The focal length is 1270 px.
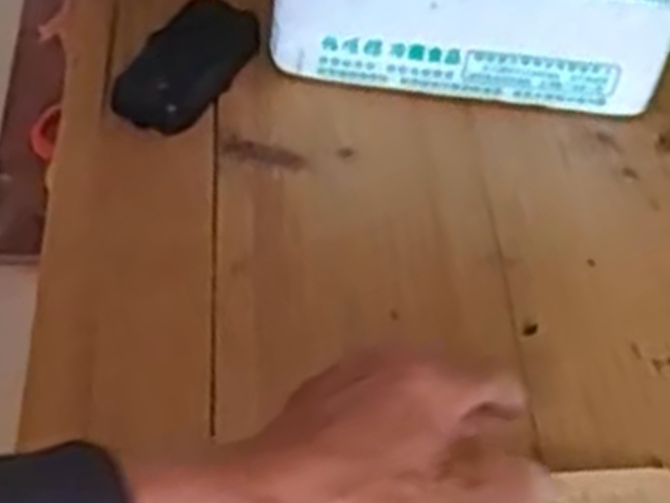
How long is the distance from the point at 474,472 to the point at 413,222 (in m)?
0.213

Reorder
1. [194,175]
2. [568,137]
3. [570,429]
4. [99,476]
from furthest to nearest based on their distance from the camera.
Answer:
[568,137] → [194,175] → [570,429] → [99,476]

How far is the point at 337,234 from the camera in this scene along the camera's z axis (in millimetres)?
666

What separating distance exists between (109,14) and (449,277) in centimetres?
28.3

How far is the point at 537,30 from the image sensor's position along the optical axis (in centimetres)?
71.7

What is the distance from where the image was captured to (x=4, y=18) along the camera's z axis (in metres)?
1.721

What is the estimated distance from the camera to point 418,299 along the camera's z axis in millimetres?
635

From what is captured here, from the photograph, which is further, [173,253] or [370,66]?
[370,66]

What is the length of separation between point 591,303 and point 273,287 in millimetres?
160

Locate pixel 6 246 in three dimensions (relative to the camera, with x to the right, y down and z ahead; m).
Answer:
(-0.349, -0.005, 1.332)

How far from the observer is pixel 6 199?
1349 mm

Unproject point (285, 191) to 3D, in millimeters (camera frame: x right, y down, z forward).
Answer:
(-27, -33, 687)

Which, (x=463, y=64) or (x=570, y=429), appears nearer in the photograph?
(x=570, y=429)

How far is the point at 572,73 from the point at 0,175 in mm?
792

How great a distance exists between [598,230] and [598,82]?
0.098m

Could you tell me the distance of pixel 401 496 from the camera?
462mm

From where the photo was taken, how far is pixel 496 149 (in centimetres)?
73.2

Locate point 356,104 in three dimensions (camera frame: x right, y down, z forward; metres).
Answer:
(0.012, -0.085, 0.743)

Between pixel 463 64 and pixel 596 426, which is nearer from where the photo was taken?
pixel 596 426

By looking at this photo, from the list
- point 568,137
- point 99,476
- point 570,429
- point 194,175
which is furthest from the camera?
point 568,137

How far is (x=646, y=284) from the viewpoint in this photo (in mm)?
672

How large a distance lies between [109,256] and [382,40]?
206 mm

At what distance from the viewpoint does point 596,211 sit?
0.708m
